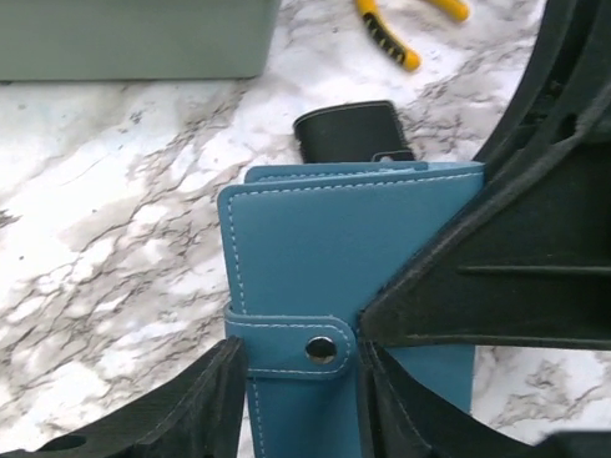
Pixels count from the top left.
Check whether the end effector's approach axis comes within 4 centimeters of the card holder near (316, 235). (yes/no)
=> yes
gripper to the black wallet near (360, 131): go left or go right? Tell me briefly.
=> Right, that's it.
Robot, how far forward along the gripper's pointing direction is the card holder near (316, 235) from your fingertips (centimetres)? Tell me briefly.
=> 2.3 centimeters in the pointing direction.
